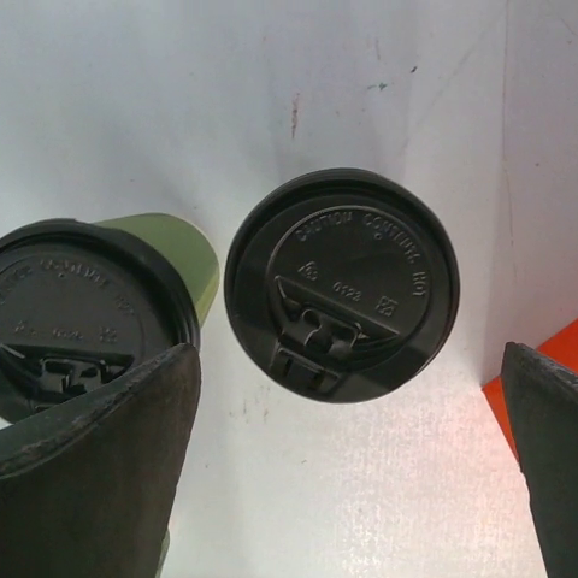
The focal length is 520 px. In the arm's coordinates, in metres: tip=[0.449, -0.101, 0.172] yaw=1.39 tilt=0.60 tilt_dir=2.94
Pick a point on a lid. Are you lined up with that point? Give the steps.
Lid: at (340, 267)
Where the gripper would land, going straight down: (349, 309)
Error right in the picture: about -0.004 m
Error up in the picture: about 0.016 m
Picture right, in the arm's axes = (cos(yaw), sin(yaw)) = (cos(1.39), sin(1.39)) = (0.180, 0.984)
Picture up, in the arm's axes = (-sin(yaw), cos(yaw)) = (-0.984, 0.180)
Move = error right * picture right + error up * picture up = -0.004 * (0.180, 0.984) + 0.016 * (-0.984, 0.180) = (-0.016, -0.001) m
Target = tip + move = (0.449, -0.101) + (-0.016, -0.001) = (0.433, -0.102) m
Distance to move = sqrt((-0.016)^2 + (-0.001)^2) = 0.016 m
Lined up (within 0.02 m)? 0.016 < 0.02, so yes
